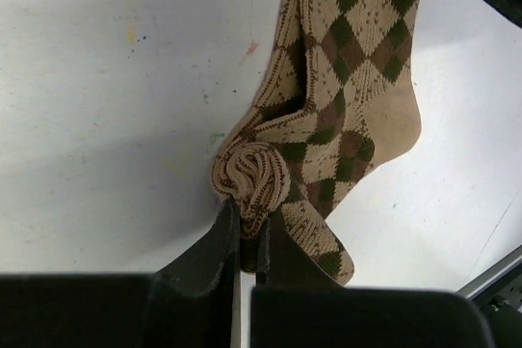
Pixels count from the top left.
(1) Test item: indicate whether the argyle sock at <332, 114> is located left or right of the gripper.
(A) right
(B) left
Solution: A
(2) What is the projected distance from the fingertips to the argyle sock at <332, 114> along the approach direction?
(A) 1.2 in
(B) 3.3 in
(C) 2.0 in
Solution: C
